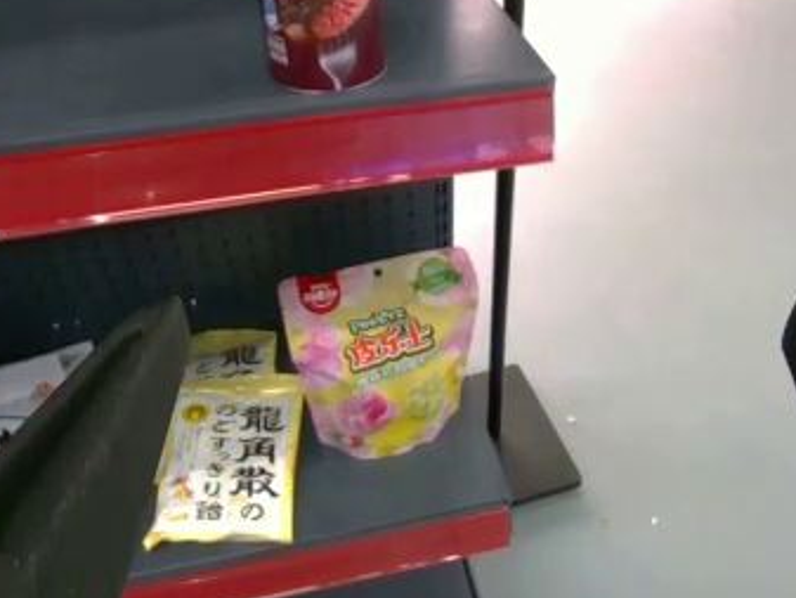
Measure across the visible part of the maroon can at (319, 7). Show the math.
Real size ~ 6.0 cm
Opposite edges: (264, 10), (380, 5)
Size in pixels = sqrt((380 - 264)**2 + (10 - 5)**2) = 116 px
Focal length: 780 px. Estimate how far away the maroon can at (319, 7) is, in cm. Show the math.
Distance = focal length * real size / size in pixels = 780 * 6.0 / 116 = 40.3 cm
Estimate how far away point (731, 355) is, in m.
1.717
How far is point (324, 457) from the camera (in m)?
0.794
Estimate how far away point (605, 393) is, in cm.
163.3
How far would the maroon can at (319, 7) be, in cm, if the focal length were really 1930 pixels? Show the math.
Distance = focal length * real size / size in pixels = 1930 * 6.0 / 116 = 99.8 cm
